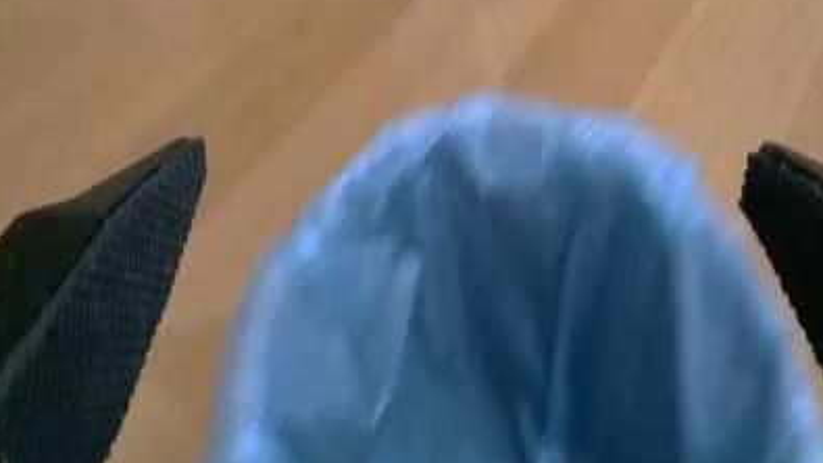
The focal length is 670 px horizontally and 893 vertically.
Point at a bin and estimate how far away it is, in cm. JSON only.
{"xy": [519, 382], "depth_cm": 45.9}
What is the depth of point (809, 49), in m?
0.782
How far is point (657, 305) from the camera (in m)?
0.347
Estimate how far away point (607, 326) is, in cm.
39.2
